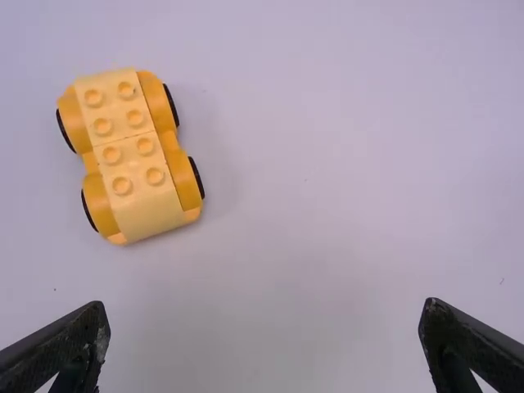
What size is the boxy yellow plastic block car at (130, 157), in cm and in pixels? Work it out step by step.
Physical size ≈ 8.8 cm
Edge pixels: (103, 73), (155, 233)
Size in pixels = √((155 - 103)² + (233 - 73)²) = 168 px
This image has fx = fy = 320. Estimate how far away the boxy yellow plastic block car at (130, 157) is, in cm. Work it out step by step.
Depth = focal length × physical size / size in pixels = 320 × 8.8 / 168 = 16.8 cm
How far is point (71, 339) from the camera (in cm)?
7.7
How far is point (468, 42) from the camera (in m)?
0.272
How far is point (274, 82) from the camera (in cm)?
22.8
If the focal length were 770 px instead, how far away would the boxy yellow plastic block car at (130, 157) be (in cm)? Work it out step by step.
Depth = focal length × physical size / size in pixels = 770 × 8.8 / 168 = 40.3 cm
